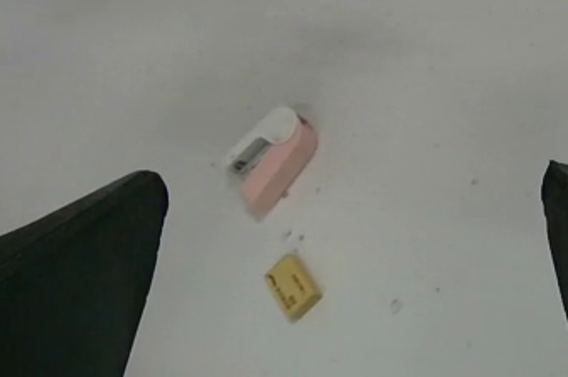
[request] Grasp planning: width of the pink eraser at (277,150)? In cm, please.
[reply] roughly 5.9 centimetres
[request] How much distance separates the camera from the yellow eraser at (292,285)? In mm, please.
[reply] The camera is 397 millimetres from the yellow eraser at (292,285).
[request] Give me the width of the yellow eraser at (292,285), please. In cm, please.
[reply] I'd estimate 2.5 centimetres.
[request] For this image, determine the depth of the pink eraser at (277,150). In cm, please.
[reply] It's about 42.5 centimetres away.
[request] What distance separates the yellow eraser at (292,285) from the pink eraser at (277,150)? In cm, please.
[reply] Close to 8.4 centimetres.
